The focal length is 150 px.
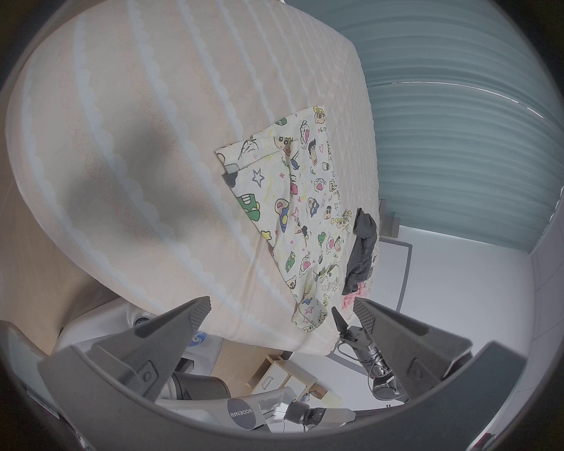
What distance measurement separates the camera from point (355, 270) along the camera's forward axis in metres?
0.77

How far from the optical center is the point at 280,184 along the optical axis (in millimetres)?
242

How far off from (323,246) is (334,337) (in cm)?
102.4

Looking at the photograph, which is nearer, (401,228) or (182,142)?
(182,142)

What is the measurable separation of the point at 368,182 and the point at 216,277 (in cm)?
102.1

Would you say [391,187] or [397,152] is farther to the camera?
[391,187]

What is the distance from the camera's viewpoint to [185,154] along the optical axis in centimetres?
14.6

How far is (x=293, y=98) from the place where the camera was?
262 mm

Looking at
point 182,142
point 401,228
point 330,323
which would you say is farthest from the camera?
point 401,228

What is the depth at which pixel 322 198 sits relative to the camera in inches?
15.80

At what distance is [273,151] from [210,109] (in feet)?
0.37

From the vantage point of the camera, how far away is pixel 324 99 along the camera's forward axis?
345 millimetres

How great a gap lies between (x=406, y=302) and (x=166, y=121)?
194.3 centimetres

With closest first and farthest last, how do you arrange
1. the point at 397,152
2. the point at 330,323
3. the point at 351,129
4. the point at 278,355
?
the point at 351,129 → the point at 330,323 → the point at 397,152 → the point at 278,355

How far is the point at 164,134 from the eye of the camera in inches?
4.84

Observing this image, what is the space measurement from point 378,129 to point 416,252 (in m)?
1.43

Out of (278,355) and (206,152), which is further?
(278,355)

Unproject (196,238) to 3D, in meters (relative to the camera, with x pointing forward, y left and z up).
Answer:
(0.175, 0.106, -0.016)

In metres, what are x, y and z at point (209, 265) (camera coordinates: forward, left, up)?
(0.194, 0.099, -0.055)

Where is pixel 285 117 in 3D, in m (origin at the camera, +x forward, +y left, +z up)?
(0.253, -0.007, 0.207)

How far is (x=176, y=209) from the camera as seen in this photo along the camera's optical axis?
151 millimetres

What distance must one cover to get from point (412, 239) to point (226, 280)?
7.120ft

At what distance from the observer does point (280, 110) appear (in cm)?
24.3
